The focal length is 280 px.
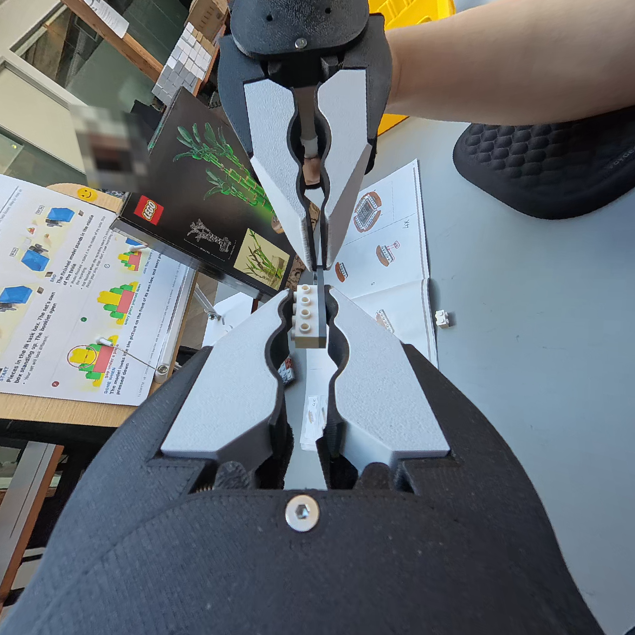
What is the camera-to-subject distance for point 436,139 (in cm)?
39.4

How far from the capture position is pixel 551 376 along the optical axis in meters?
0.229

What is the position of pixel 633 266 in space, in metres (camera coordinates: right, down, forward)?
(0.240, -0.039, 0.221)

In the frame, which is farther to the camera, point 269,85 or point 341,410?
point 269,85

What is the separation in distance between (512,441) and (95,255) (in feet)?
1.788

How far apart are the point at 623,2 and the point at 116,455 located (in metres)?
0.369

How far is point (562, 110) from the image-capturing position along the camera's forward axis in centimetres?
23.9

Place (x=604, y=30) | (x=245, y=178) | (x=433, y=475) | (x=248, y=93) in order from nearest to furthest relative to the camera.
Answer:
(x=433, y=475), (x=248, y=93), (x=604, y=30), (x=245, y=178)

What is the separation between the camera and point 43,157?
3578mm

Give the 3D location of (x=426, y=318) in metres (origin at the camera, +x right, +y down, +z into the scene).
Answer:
(0.117, 0.000, 0.307)

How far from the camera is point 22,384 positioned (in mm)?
323

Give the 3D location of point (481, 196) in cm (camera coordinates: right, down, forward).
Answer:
(18.4, -13.7, 32.2)

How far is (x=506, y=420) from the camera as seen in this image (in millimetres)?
237

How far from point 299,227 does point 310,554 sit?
124 mm

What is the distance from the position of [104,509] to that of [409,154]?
0.492 metres

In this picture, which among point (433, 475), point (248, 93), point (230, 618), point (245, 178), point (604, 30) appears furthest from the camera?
point (245, 178)

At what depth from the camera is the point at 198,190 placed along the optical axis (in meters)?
0.360

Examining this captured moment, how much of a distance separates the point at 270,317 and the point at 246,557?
74 millimetres

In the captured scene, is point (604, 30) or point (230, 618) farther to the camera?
point (604, 30)

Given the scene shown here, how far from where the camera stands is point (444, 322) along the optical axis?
0.288m

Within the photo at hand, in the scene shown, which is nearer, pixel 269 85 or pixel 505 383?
pixel 269 85

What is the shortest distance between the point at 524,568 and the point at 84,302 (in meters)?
0.489

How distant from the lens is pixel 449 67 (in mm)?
222
